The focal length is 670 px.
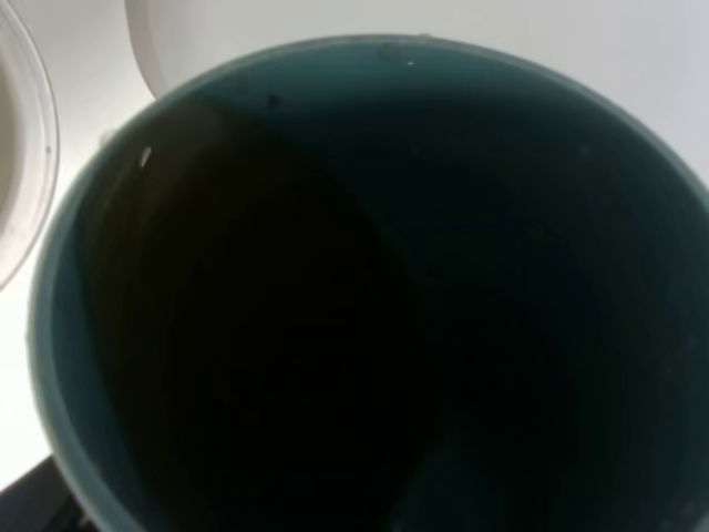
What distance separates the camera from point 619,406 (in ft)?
0.372

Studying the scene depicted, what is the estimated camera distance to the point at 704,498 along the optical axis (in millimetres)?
91

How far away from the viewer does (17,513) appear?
0.259 ft

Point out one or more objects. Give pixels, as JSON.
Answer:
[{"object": "blue-banded cup", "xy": [332, 277]}]

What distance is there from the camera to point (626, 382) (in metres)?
0.112

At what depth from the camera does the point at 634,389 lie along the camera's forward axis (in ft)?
0.359

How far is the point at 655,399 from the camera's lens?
0.340ft
